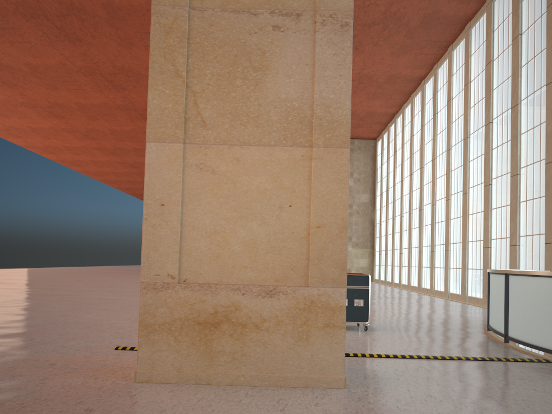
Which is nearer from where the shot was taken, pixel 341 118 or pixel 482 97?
pixel 341 118

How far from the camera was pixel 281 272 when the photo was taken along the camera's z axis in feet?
23.8

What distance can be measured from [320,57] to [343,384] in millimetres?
4815

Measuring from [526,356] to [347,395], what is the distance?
546cm

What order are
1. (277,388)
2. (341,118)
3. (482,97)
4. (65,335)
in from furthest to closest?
(482,97)
(65,335)
(341,118)
(277,388)

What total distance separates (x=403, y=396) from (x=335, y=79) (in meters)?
4.66

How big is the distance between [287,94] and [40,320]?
397 inches

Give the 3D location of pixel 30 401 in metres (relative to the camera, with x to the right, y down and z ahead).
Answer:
(-3.02, 2.39, 5.98)

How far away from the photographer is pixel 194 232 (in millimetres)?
7322

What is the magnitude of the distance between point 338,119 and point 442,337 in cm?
753

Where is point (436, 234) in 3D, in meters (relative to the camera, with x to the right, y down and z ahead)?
(12.06, 2.06, 37.03)

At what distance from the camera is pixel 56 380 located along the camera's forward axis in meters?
7.02

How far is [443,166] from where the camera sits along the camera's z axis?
1428 inches

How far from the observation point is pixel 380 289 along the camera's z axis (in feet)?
115

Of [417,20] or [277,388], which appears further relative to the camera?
[417,20]

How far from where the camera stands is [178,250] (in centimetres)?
726

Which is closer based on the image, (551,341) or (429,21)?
(551,341)

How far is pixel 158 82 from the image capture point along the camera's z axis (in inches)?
297

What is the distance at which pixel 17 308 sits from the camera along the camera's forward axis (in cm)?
1621

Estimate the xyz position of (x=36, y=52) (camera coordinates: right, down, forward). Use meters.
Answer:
(-18.44, -11.83, 39.31)

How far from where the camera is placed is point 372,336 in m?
12.2

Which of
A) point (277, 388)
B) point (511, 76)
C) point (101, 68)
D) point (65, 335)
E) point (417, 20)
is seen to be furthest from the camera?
point (101, 68)

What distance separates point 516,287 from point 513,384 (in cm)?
417
